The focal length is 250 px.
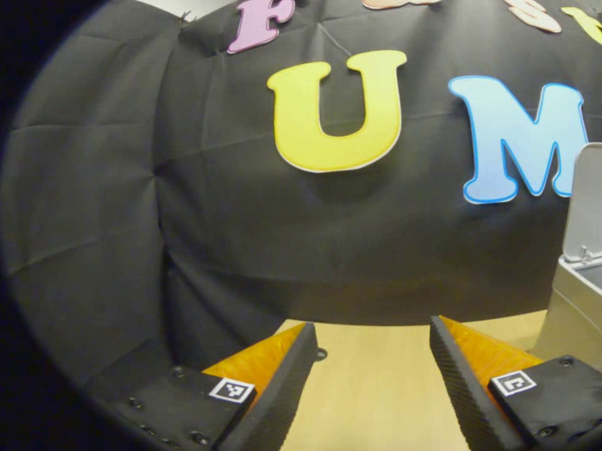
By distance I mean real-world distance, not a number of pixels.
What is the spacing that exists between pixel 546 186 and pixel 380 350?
0.628m

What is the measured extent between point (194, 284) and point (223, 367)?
86.7 cm

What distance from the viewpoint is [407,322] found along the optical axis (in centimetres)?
59.4

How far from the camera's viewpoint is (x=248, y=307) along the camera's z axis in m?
0.783

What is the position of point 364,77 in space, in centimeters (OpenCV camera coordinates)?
(13.4, -42.4, 51.3)

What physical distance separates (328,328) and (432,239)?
1.383ft

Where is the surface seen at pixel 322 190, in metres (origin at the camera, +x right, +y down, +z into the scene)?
(0.050, -0.096, 0.605)

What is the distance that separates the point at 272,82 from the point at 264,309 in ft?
2.535

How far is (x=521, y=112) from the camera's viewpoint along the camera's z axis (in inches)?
13.94

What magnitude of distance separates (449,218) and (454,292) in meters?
0.226

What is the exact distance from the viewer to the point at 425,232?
1.733 ft

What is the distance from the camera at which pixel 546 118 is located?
0.316 metres

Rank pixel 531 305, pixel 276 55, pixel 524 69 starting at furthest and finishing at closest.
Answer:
pixel 276 55 > pixel 531 305 > pixel 524 69

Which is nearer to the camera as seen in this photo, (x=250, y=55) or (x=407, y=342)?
(x=407, y=342)

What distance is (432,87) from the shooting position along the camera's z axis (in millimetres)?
457

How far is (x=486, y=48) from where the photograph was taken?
1.158 feet

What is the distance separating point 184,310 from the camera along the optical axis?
2.982 feet

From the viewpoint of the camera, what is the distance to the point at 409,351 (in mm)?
506

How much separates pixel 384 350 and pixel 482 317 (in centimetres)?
29.5

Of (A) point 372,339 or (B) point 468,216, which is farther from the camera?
(A) point 372,339

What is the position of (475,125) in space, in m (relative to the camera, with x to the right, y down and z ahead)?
(0.379, -0.263, 0.419)

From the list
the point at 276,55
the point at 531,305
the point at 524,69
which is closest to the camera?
the point at 524,69
